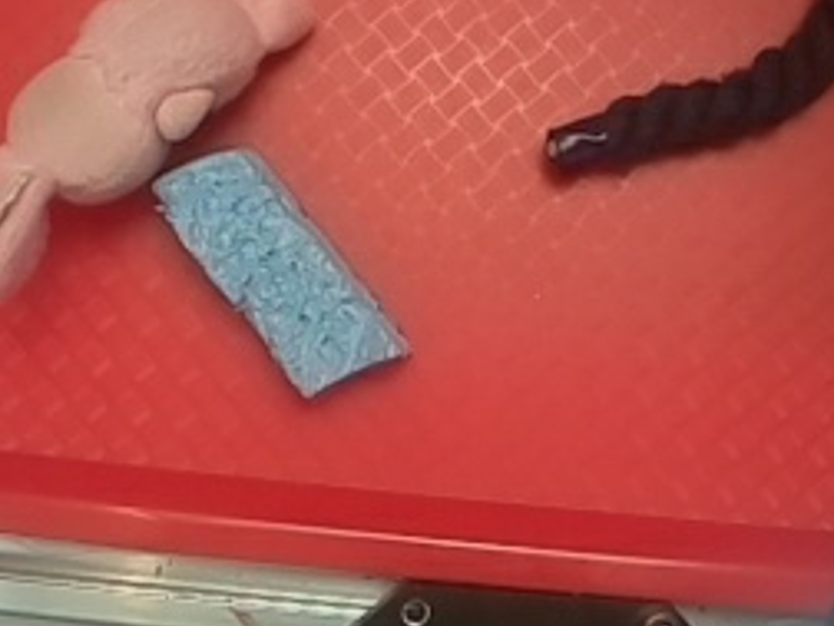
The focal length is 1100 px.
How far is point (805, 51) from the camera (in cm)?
28.4
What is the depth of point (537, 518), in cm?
28.0
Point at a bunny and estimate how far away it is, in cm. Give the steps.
Pixel: (120, 101)
Opposite edges: (61, 59), (160, 165)
Apparent span = √((160 - 61)² + (165 - 59)²) = 145 px
Actual span ≈ 3.4 cm
Distance from the camera = focal length · actual span / apparent span = 1100 · 3.4 / 145 = 25.8 cm
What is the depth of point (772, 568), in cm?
27.0
